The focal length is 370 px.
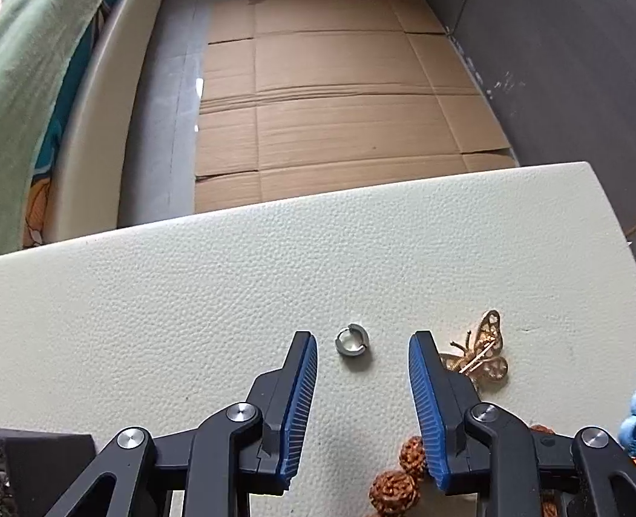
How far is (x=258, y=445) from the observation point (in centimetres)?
7.3

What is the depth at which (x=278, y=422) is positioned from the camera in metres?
0.07

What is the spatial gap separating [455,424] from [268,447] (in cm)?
4.2

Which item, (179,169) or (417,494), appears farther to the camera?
(179,169)

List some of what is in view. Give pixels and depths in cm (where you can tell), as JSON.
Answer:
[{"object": "table", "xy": [115, 309], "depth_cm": 14.9}, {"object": "gold butterfly brooch", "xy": [483, 358], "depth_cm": 14.0}, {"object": "small silver ring", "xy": [352, 341]}]

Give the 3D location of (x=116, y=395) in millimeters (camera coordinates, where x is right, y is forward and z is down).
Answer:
(-87, 135, 58)

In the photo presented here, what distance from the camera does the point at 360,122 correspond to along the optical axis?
758 millimetres

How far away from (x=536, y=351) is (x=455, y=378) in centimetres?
8.3

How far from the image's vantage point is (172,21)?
0.89m

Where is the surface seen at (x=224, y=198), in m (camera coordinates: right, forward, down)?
(-0.177, 0.678, -0.110)

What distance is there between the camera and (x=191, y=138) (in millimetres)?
729

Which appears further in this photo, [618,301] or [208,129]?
[208,129]

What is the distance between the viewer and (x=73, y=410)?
130mm

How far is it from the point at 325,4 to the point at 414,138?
57.8 cm

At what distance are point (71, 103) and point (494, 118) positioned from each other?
86.7 centimetres

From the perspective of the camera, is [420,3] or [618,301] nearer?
[618,301]

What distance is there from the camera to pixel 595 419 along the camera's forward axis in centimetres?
13.1

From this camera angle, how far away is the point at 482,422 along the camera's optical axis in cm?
7.3
